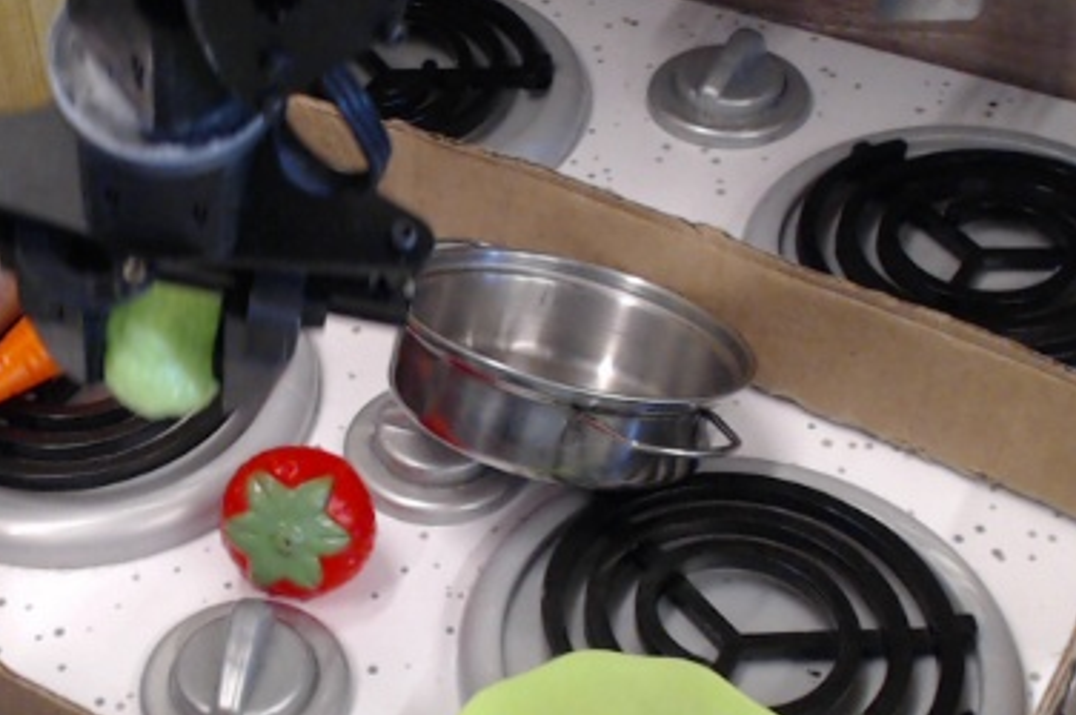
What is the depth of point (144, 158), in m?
0.28
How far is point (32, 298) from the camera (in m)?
0.35
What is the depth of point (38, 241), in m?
0.34
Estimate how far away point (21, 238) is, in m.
0.34
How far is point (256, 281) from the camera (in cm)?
34.6
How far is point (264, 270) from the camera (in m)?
0.34
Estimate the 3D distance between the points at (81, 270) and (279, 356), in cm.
4.3
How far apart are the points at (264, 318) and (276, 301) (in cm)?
0.4
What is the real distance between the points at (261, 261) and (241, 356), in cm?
3.4
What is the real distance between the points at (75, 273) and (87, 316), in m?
0.03
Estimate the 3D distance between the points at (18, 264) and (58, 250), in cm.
0.8
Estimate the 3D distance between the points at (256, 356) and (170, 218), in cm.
4.9
